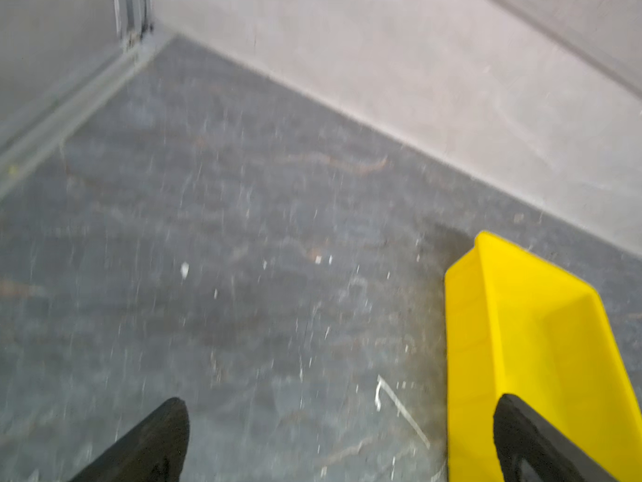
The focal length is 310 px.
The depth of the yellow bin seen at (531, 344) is 40.1 centimeters.
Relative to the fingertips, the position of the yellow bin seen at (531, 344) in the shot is higher.
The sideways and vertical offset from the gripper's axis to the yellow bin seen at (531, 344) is 24.7 centimeters right and 19.8 centimeters down.
